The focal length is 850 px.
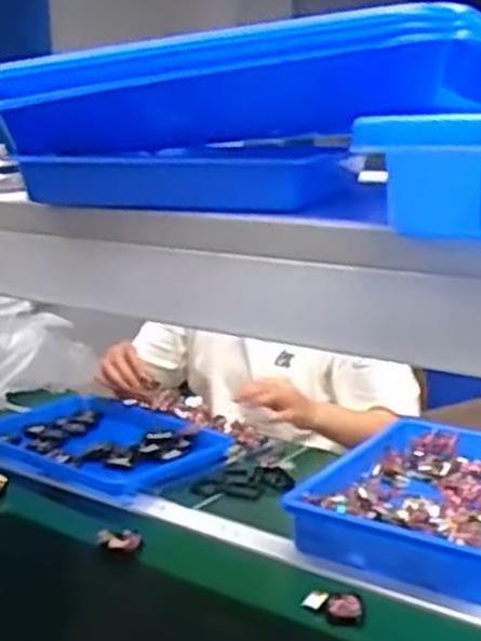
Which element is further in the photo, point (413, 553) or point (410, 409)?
point (410, 409)

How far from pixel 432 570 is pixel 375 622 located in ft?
0.26

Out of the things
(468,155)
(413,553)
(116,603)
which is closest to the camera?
(468,155)

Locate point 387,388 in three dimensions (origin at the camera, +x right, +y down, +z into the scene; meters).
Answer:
(0.223, 0.106, 1.306)

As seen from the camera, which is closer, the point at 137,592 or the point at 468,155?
the point at 468,155

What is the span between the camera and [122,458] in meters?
1.09

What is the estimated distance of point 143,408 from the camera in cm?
123.8

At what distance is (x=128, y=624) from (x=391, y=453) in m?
0.41

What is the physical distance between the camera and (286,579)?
36.83 inches

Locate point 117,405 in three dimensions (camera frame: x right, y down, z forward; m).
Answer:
(-0.186, 0.129, 1.265)

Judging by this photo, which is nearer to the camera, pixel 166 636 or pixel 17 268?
pixel 17 268

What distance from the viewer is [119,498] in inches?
40.31

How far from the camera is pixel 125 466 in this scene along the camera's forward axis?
3.533ft

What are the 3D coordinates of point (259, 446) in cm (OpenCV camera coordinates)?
(2.7, 17.8, 118.0)

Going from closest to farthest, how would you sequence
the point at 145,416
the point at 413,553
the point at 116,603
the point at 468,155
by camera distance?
the point at 468,155
the point at 413,553
the point at 116,603
the point at 145,416

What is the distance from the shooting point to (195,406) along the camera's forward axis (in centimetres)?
125.3

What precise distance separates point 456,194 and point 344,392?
104.7cm

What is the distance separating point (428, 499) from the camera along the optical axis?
3.373 ft

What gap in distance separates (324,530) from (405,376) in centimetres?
47.8

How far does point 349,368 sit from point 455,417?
1342mm

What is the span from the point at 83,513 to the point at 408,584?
422 mm

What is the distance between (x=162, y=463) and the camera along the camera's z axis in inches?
43.08

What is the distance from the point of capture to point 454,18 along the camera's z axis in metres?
0.36
